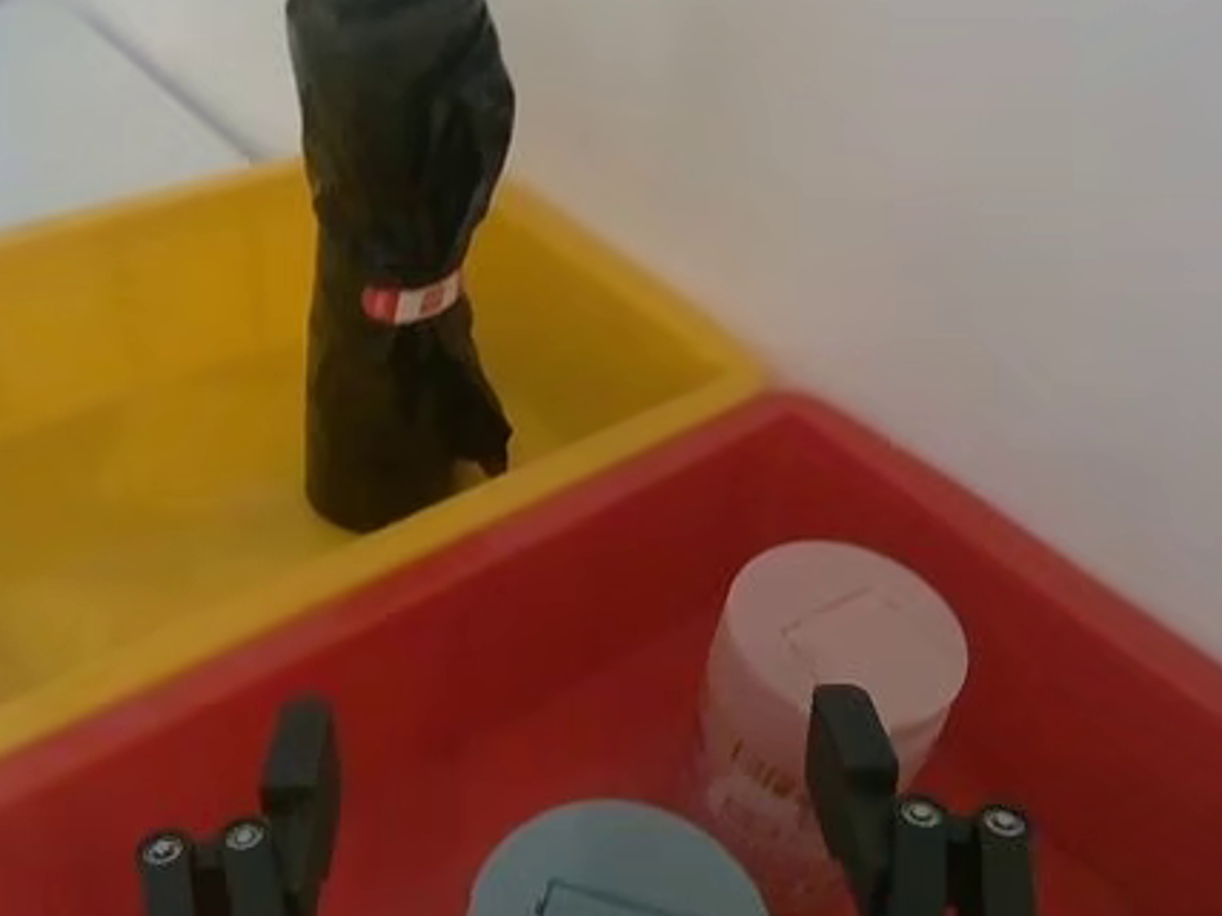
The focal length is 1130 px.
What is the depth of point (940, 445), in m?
0.290
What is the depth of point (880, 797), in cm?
15.6
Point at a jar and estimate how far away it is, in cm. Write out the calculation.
Pixel: (616, 897)
Opposite edges: (477, 883), (754, 886)
Size in pixels = √((754 - 477)² + (886 - 883)²) = 277 px
True size ≈ 4.4 cm
Distance = focal length × true size / size in pixels = 1130 × 4.4 / 277 = 17.9 cm
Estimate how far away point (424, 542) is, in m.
0.249
